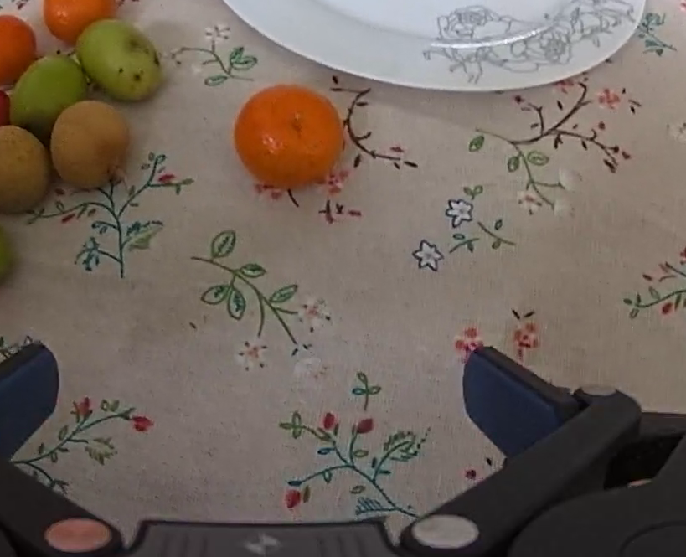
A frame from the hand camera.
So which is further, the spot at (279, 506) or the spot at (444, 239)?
the spot at (444, 239)
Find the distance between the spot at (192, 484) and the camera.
16.6 cm
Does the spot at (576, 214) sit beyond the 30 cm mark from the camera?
nope
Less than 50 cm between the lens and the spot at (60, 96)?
yep
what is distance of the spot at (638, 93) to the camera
22.9 cm
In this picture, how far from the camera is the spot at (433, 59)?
21.6 cm
